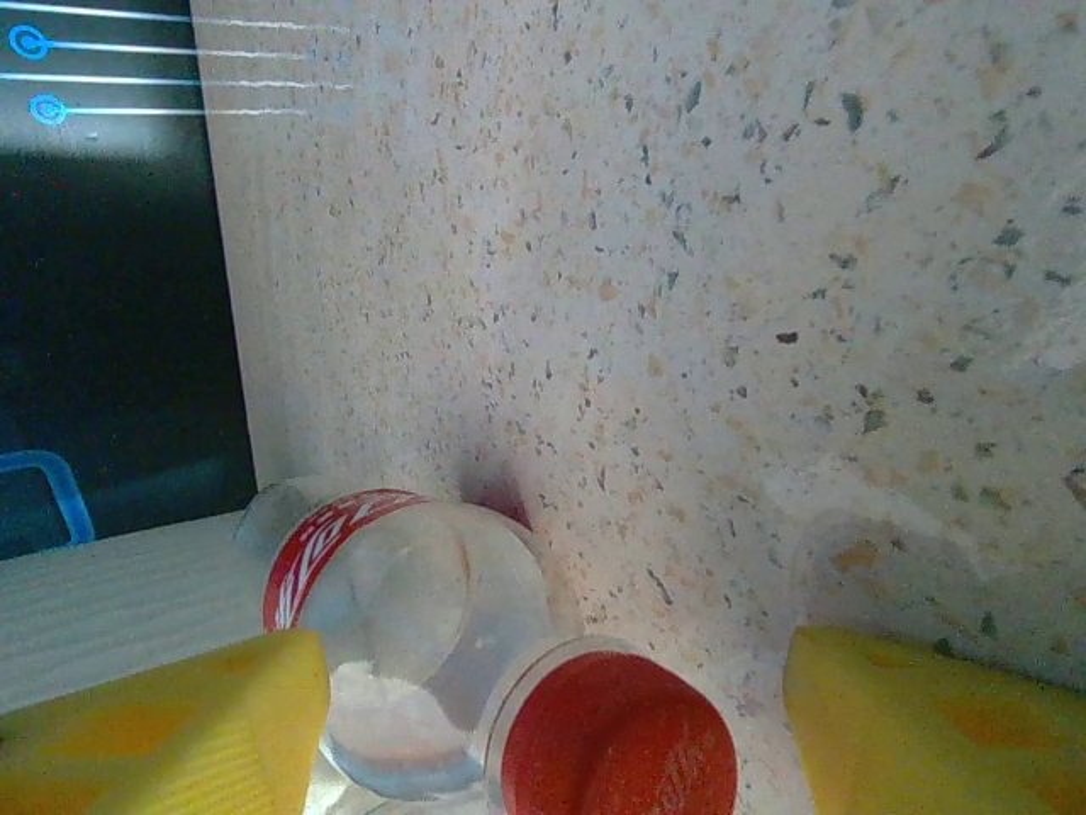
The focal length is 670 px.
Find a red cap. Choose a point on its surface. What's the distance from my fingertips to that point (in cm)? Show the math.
Where the fingertips would meet: at (555, 661), depth ≈ 9.3 cm
Red cap: at (613, 737), depth ≈ 8.1 cm
Forward = object depth − fingertip depth = 8.1 − 9.3 = -1.2 cm
Right of the fingertips ≈ 0.7 cm
Down from the fingertips ≈ 0.5 cm
Distance = √(forward² + right² + down²) = √((-1.2)² + 0.7² + 0.5²) = 1.5 cm
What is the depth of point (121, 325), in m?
0.50
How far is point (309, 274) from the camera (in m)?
0.30
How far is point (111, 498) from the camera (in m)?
0.59
